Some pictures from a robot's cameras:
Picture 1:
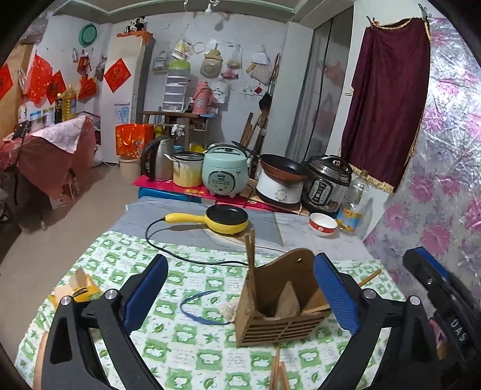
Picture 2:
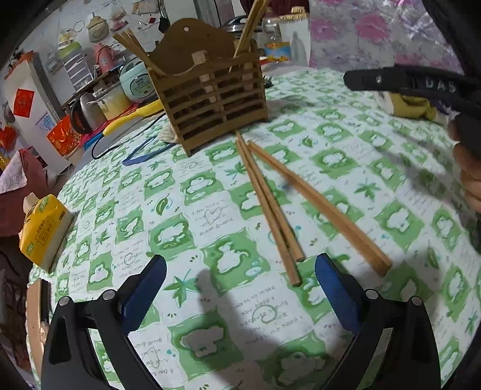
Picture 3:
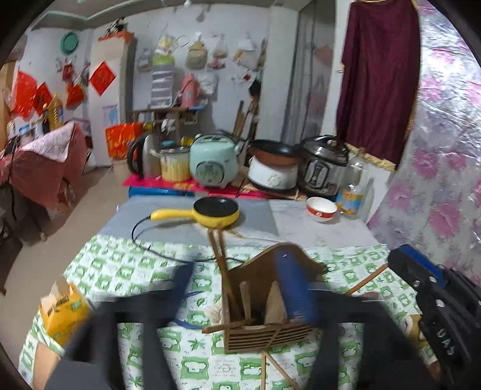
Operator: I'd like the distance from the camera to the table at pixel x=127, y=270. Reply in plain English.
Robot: 35.9 cm or so.
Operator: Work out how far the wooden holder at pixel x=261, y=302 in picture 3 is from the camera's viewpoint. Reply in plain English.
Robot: Looks like 24.7 cm.
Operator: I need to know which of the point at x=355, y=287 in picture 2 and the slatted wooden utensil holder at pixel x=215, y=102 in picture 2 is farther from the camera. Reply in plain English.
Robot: That would be the slatted wooden utensil holder at pixel x=215, y=102 in picture 2.
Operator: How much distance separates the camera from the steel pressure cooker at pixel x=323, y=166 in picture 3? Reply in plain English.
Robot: Close to 73.9 cm.
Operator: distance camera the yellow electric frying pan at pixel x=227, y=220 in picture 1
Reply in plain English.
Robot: Roughly 61.0 cm.
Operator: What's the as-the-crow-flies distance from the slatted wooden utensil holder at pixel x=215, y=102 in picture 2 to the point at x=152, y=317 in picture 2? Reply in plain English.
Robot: My estimate is 25.0 cm.
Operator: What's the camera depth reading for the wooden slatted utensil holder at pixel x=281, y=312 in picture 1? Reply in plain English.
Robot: That's 26.0 cm.
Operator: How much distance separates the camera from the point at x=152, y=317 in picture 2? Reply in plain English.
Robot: That's 11.3 cm.
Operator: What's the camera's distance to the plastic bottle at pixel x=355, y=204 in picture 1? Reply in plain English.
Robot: Maybe 69.2 cm.
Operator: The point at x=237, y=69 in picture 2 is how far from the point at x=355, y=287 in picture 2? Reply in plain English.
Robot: The distance is about 26.3 cm.
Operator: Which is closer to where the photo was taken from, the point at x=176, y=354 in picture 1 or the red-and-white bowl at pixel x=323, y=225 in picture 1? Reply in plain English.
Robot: The point at x=176, y=354 in picture 1 is nearer.
